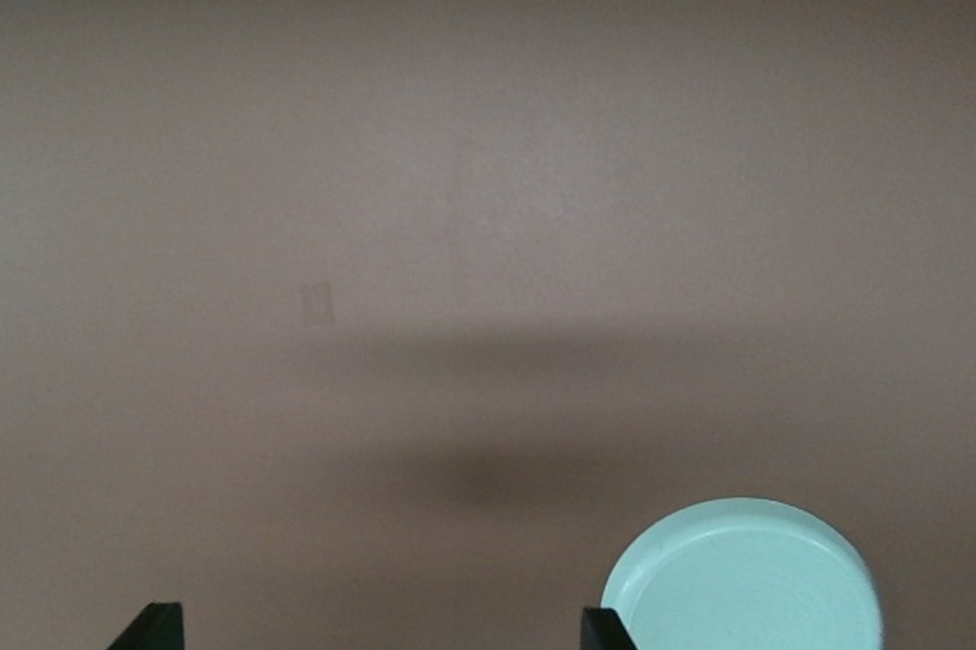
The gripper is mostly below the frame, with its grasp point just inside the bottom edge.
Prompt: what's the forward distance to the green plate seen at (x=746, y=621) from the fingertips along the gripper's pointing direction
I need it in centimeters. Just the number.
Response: 26.0

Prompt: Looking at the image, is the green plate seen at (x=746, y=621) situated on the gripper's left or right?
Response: right

